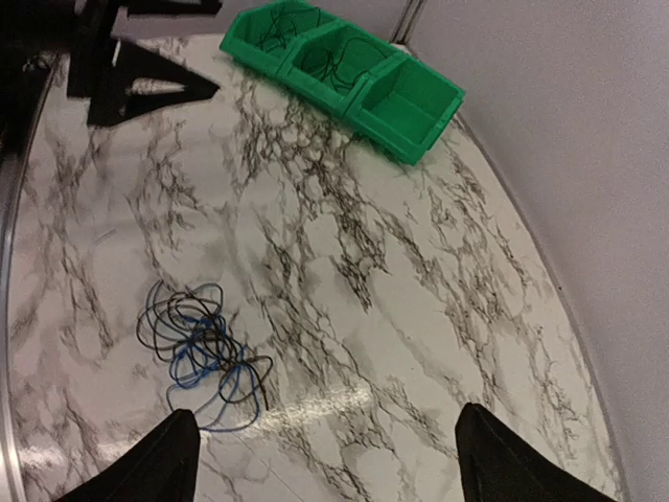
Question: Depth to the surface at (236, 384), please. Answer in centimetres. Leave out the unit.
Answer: 30.6

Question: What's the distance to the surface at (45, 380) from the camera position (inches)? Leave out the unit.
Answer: 9.9

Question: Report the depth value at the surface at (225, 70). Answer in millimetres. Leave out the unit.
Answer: 515

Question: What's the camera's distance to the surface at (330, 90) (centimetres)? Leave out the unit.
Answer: 47.6

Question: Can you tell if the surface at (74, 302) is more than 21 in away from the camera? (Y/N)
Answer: N.

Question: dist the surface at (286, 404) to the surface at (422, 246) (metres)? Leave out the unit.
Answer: 0.251

